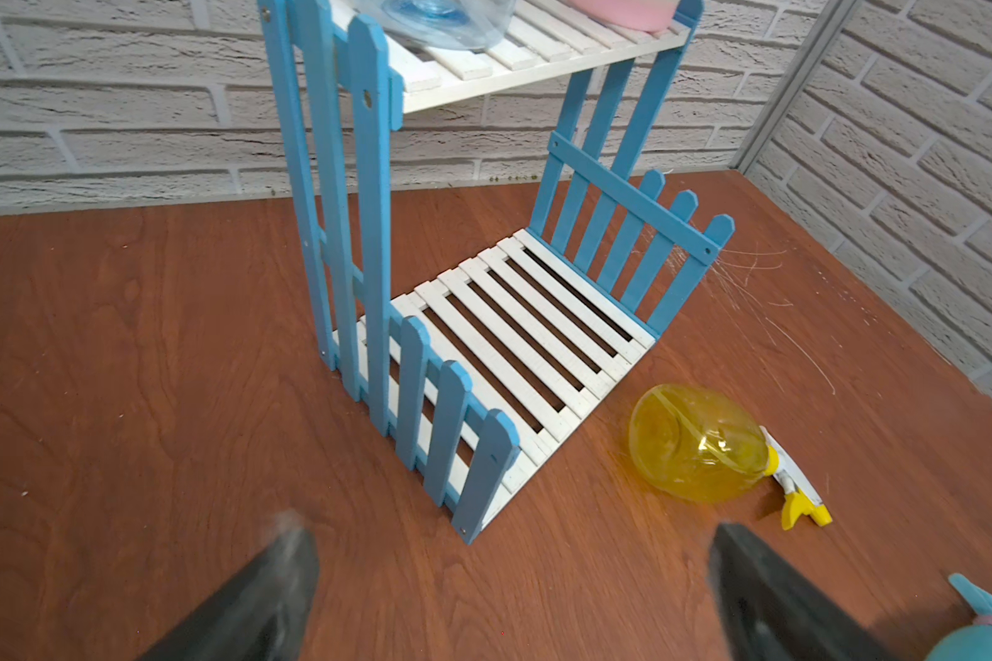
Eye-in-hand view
[request] Suppose another picture is butted against this photo's left edge. Is the translucent yellow bottle at <700, 453> nearer that shared border than the opposite edge?
[A] yes
[B] no
[reply] B
[request] If you cut the photo in half but wanted to keep the translucent yellow bottle at <700, 453>, which half would you keep, left or right?
[A] left
[B] right
[reply] B
